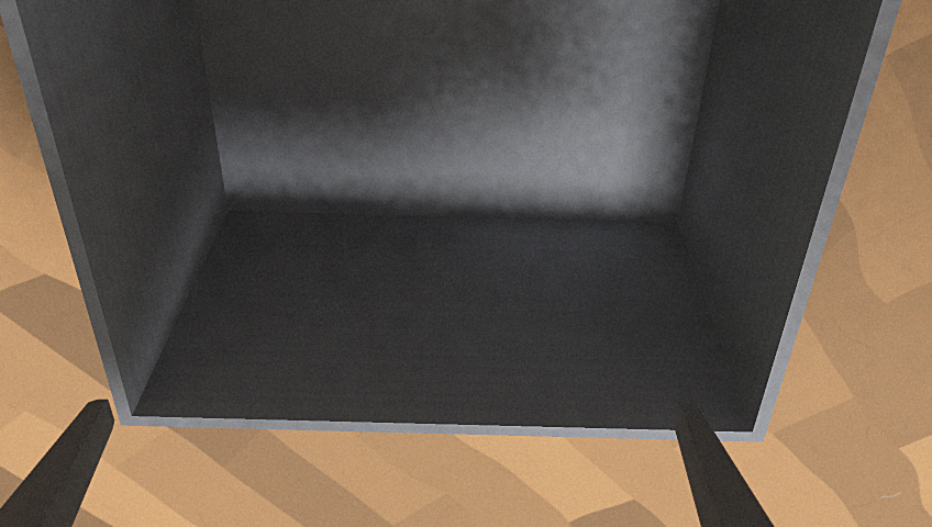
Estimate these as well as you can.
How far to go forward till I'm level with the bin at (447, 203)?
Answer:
Around 11 centimeters.
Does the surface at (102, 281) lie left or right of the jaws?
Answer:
Left.
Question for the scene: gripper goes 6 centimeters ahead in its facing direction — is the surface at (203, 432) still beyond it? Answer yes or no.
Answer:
Yes.
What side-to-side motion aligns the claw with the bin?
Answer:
Right 1 centimeter.
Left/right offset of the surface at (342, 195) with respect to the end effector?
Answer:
Left 2 centimeters.
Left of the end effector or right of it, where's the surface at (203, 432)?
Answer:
Left.
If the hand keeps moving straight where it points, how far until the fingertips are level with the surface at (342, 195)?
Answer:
Around 11 centimeters.
